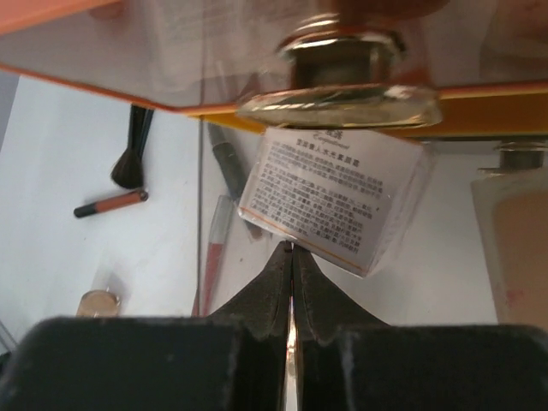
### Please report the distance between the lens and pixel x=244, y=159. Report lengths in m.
0.309 metres

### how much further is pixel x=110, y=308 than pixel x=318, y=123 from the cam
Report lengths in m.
0.283 metres

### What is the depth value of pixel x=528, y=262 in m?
0.119 metres

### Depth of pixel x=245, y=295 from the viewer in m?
0.092 metres

